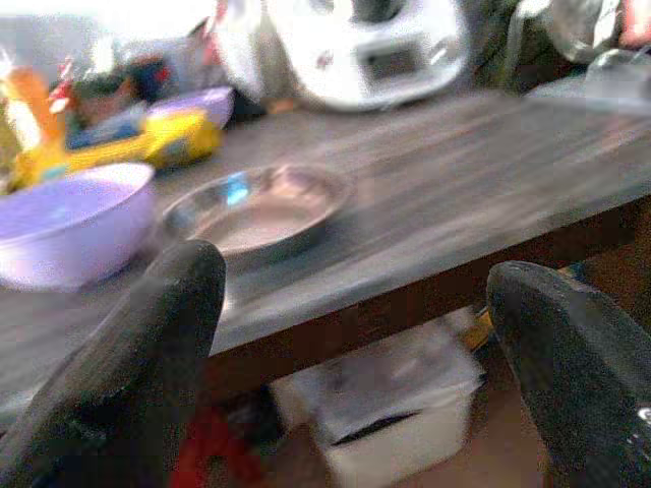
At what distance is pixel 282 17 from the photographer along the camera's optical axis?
634 mm

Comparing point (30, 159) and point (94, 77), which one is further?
point (94, 77)

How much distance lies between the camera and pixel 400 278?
285 mm

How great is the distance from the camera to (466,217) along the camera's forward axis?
1.060 feet

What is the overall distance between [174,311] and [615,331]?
7.4 centimetres

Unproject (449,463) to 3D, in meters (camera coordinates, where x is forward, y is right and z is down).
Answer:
(0.875, 0.255, 0.474)

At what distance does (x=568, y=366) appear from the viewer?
7.1 centimetres

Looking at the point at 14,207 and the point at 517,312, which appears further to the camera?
the point at 14,207

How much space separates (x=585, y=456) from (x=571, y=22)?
0.85 meters

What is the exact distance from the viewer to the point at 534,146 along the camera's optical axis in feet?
1.38

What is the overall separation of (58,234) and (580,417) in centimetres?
30.0

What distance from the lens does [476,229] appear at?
307 mm

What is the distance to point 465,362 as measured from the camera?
771mm

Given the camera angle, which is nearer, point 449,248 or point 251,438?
point 449,248

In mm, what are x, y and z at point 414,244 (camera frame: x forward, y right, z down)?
(302, 62, 2)

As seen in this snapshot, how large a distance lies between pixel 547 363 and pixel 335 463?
0.79m

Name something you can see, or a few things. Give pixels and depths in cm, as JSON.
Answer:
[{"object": "steel dish", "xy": [258, 204], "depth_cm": 37.8}]

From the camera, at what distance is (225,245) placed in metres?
0.34
